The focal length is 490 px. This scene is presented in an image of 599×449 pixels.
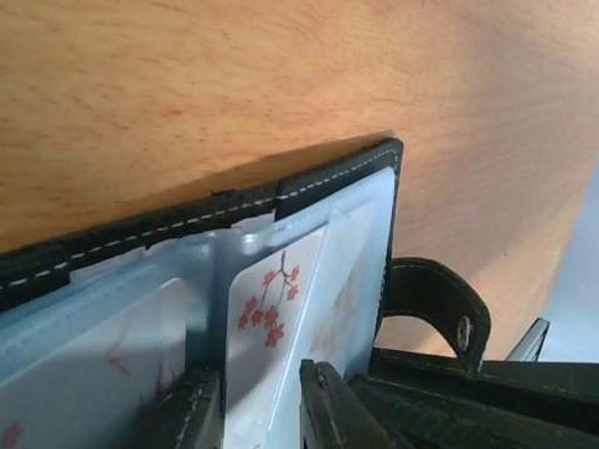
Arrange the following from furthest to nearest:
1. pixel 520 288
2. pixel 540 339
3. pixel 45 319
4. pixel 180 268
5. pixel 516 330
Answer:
pixel 540 339
pixel 516 330
pixel 520 288
pixel 180 268
pixel 45 319

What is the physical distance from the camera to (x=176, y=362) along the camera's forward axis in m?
0.08

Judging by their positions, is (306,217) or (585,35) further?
(585,35)

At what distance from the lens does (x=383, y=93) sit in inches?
5.00

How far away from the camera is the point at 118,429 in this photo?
7.2cm

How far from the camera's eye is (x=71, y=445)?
65 mm

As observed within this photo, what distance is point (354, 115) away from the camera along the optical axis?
118 mm

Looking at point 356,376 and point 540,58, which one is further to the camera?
point 540,58

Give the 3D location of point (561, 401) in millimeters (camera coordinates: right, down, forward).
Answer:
(74, 50, 145)

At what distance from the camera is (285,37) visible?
91 millimetres

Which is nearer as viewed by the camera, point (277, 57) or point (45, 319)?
point (45, 319)

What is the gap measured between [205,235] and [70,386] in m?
0.03

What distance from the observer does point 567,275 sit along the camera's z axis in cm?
62.3

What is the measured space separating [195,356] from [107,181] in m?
0.04

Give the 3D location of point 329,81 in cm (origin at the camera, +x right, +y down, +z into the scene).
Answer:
(0.6, -3.1, 10.6)

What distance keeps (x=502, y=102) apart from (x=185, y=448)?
0.19 meters

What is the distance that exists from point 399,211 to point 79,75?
0.12m

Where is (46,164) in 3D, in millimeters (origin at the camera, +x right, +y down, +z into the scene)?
(-33, -8, 61)

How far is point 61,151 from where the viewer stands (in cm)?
6.2

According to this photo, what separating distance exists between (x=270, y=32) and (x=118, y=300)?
54 mm

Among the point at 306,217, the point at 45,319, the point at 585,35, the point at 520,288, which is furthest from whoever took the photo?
the point at 520,288

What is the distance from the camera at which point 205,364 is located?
9.0 cm

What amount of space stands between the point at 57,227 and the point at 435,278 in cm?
11.4
